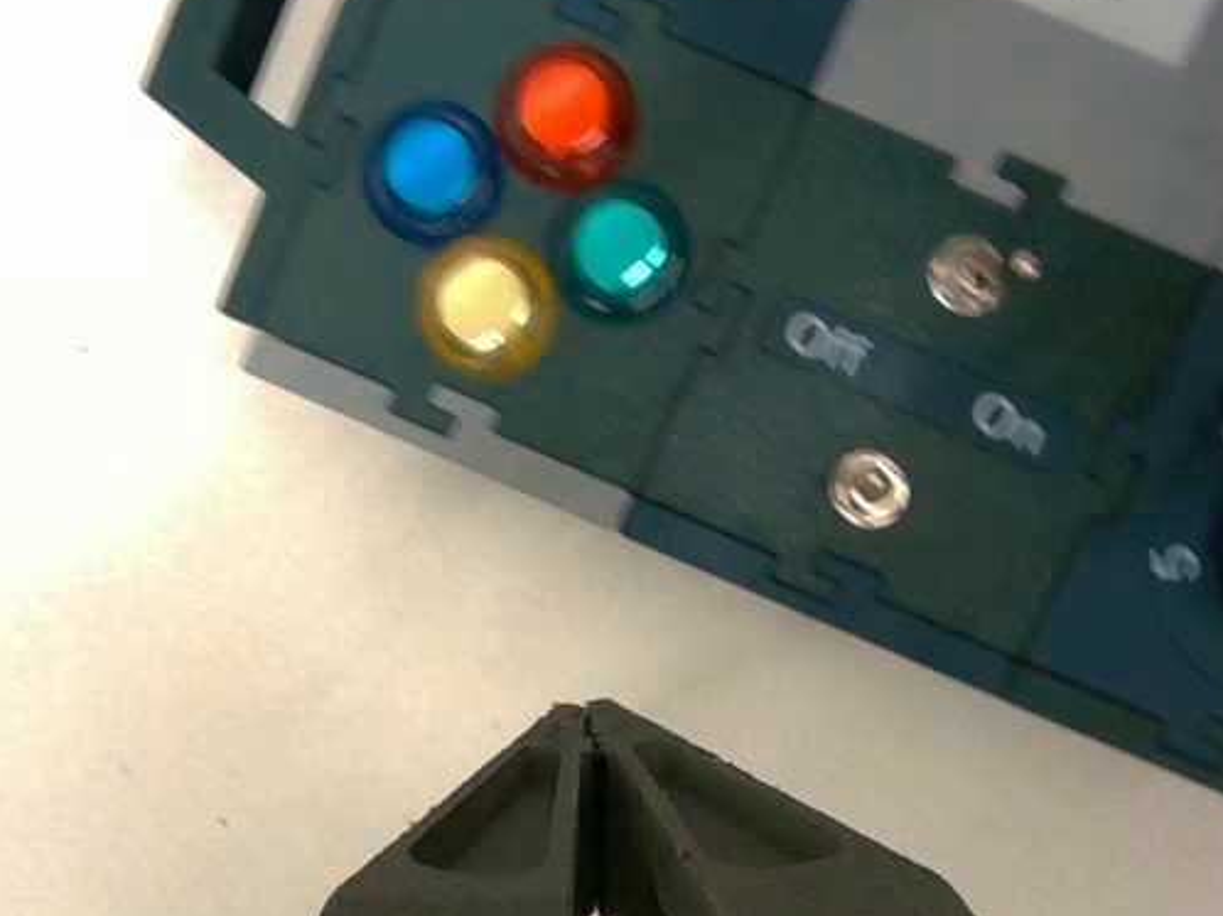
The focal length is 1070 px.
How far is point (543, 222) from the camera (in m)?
0.251
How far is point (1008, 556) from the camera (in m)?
0.251
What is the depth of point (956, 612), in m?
0.253
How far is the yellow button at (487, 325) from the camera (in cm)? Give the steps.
Real size: about 3.2 cm
Endpoints: (487, 239), (487, 376)
Size in pixels = 376 - 239 = 137 px
Distance from the camera = focal length * real size / size in pixels = 1070 * 3.2 / 137 = 25.0 cm
